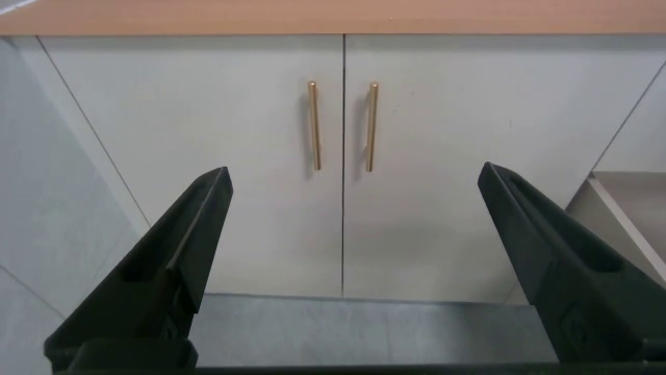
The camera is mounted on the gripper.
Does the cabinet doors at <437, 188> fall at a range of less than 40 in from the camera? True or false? True
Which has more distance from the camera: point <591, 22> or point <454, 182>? Point <454, 182> is deeper.
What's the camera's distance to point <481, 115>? 17.9 in from the camera.
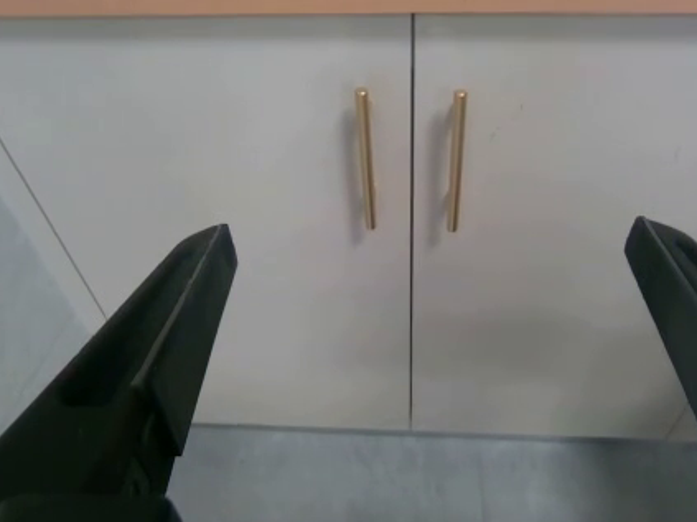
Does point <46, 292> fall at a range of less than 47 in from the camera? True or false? True
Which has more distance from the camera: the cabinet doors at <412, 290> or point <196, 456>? Point <196, 456> is deeper.
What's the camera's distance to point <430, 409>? 30.4 in from the camera.
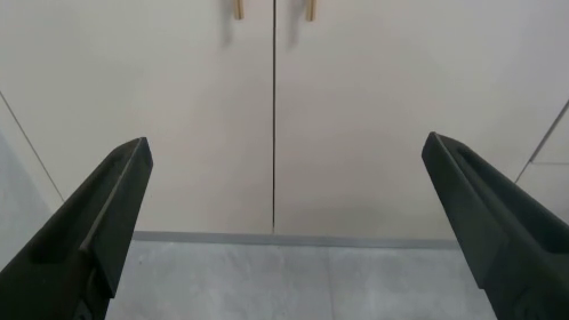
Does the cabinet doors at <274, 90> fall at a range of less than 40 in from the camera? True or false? True
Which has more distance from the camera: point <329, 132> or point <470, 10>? Point <329, 132> is deeper.
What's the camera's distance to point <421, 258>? 31.6 in from the camera.
